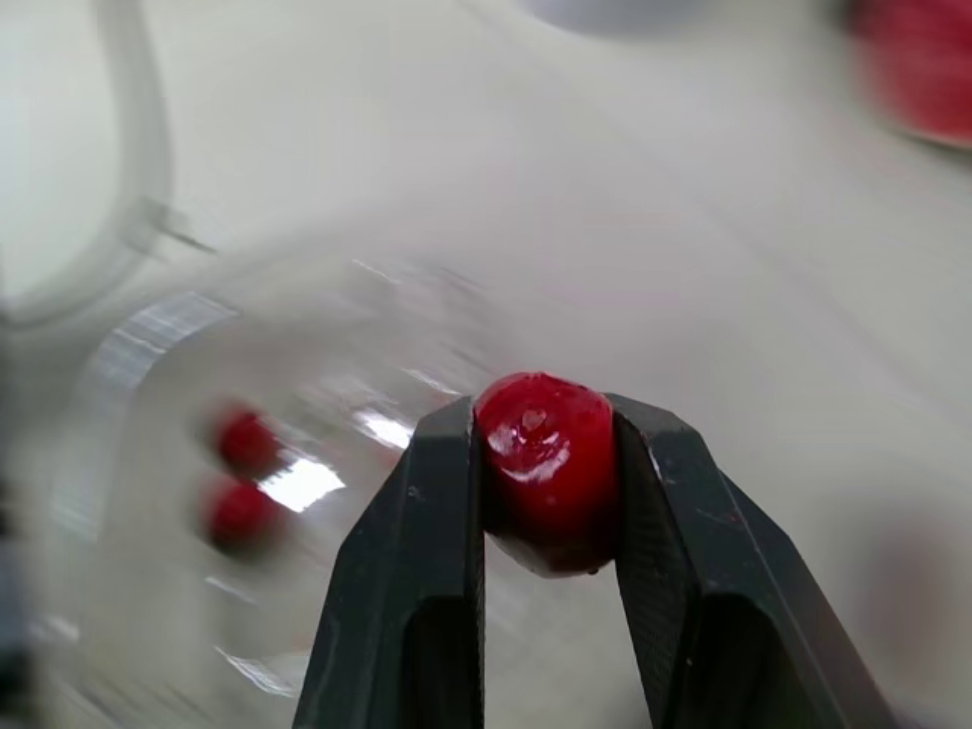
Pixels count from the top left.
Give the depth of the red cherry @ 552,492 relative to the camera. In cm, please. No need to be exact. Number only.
8
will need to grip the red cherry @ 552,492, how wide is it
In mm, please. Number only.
17
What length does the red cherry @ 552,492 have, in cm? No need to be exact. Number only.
3
